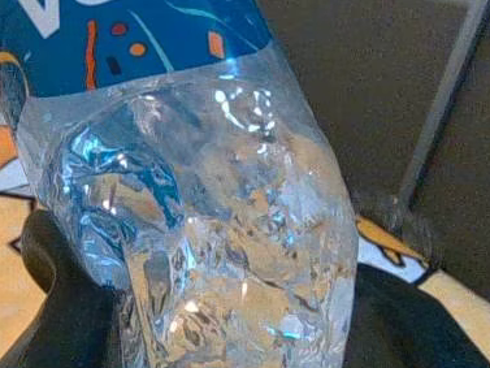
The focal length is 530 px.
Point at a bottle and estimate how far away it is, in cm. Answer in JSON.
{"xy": [177, 155], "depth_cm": 9.4}
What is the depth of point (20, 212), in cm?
43.9
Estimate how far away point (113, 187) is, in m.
0.096
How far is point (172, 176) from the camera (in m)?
0.094
